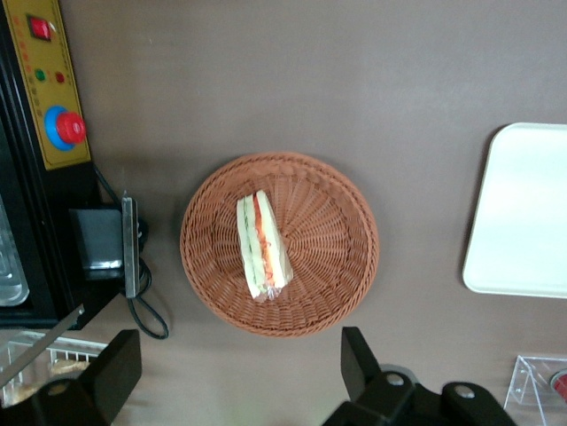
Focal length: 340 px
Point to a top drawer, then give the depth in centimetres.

not found

